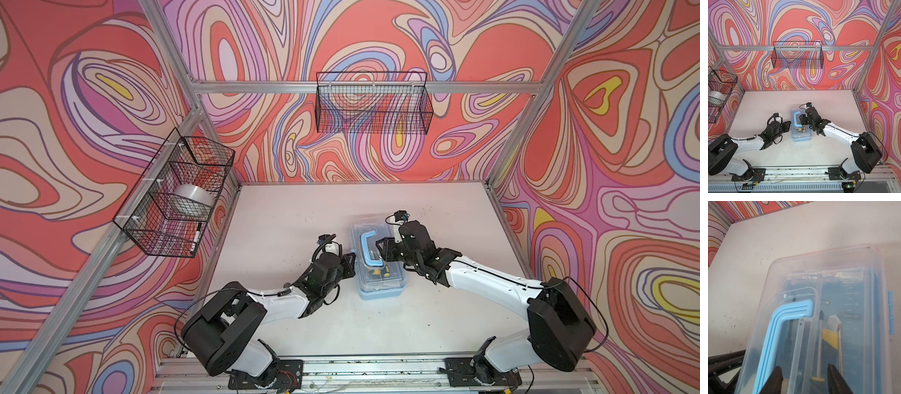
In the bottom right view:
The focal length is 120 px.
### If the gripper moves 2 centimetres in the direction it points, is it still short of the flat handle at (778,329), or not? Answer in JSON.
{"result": true}

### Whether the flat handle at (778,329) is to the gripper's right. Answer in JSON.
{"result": false}

